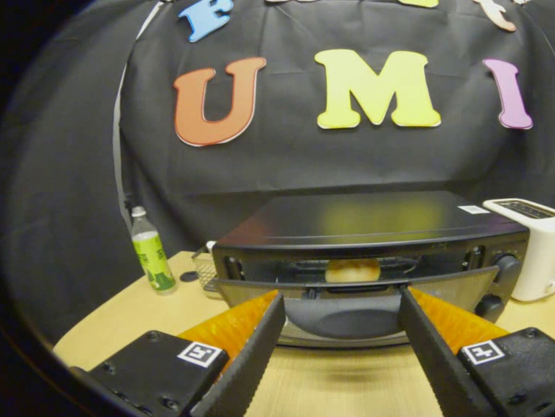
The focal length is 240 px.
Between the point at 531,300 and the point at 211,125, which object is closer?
the point at 531,300

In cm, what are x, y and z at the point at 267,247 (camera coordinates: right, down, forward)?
(-0.9, 3.8, 20.8)

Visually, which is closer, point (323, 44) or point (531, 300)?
point (531, 300)

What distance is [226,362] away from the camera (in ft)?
0.244

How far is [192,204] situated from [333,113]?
481 mm

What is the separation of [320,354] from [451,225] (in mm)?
246

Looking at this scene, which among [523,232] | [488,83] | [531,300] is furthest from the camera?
[488,83]

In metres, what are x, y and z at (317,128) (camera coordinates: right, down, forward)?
(0.093, -0.234, 0.582)

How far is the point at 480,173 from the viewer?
47.9cm

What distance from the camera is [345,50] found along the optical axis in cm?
55.5

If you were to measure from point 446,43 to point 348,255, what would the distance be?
2.858 feet

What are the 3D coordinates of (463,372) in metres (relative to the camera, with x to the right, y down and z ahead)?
(0.055, 0.065, 0.043)

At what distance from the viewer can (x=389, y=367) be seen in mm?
209

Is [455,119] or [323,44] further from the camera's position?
[323,44]

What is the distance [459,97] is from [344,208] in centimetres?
58.3

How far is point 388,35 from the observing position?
1.699 feet

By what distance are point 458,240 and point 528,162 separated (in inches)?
27.75

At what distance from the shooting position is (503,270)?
14.3 centimetres

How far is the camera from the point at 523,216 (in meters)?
0.223

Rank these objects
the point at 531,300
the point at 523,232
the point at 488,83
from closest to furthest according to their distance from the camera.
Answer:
the point at 523,232, the point at 531,300, the point at 488,83

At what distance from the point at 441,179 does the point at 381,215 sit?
39.8 cm

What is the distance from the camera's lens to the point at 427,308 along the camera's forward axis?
10.0 cm

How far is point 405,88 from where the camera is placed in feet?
1.713
